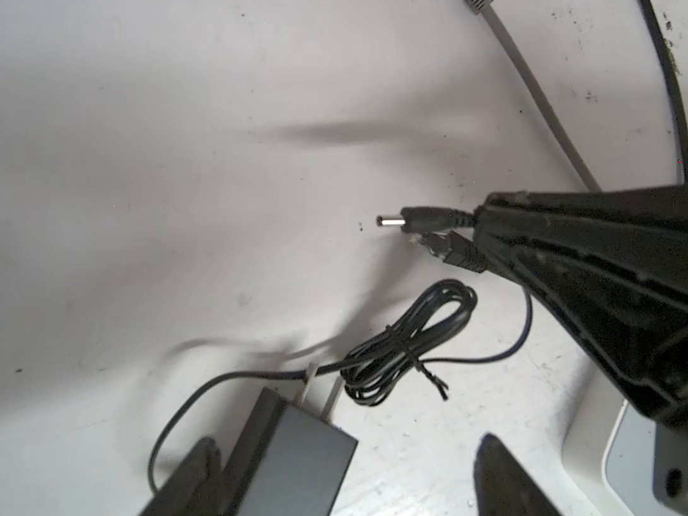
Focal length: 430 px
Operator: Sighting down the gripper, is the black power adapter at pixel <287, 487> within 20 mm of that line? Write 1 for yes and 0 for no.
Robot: 0
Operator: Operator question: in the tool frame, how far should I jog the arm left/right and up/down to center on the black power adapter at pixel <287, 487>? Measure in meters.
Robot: left by 0.018 m, down by 0.051 m
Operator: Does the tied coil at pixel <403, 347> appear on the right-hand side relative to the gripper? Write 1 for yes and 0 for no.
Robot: 1
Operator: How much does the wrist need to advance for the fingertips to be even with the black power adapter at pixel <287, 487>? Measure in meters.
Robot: 0.026 m
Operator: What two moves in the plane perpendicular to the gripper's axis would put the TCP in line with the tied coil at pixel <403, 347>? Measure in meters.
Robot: right by 0.025 m, down by 0.033 m
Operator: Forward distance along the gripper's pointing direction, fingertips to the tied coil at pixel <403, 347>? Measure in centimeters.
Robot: 6.6 cm
